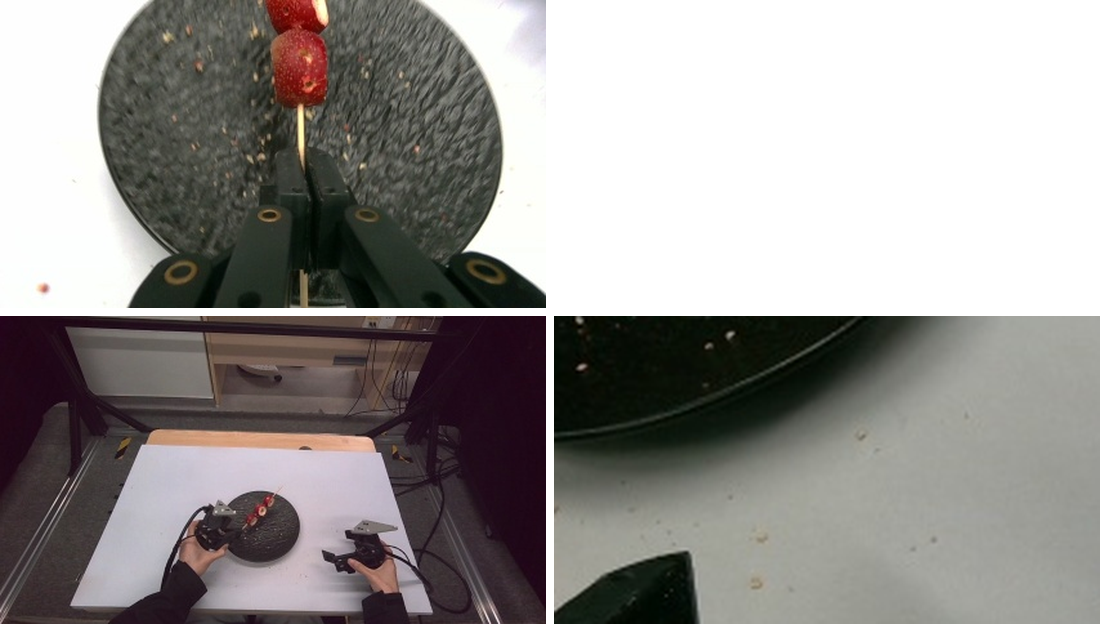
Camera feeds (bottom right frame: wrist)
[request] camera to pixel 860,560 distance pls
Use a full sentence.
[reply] Measured from the camera, pixel 860,560 is 0.141 m away.
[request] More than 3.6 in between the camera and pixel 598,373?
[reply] Yes.
